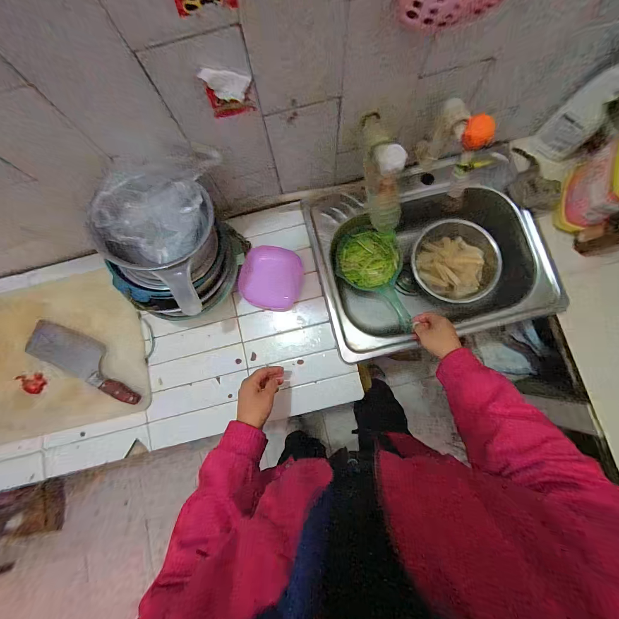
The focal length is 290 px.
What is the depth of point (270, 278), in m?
0.641
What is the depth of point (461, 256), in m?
0.692
